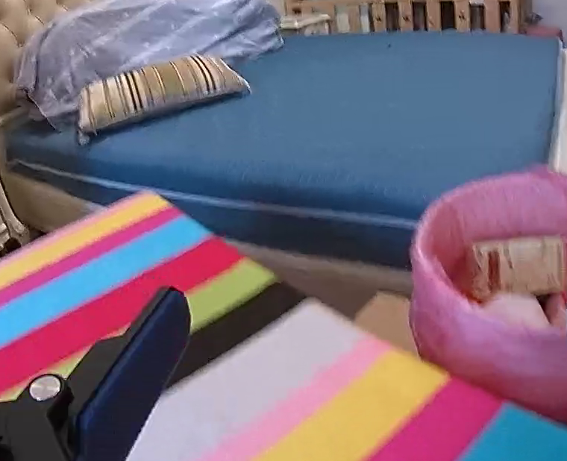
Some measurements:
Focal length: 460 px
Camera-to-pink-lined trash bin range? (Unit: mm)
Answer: Roughly 243 mm.
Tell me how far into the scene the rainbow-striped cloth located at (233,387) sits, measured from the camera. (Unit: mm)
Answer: Roughly 292 mm.
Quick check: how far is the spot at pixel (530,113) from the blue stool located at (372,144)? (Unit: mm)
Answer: Can't see any blue stool.
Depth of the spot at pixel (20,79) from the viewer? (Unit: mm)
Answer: Roughly 1447 mm.
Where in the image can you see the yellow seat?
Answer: Not in view.
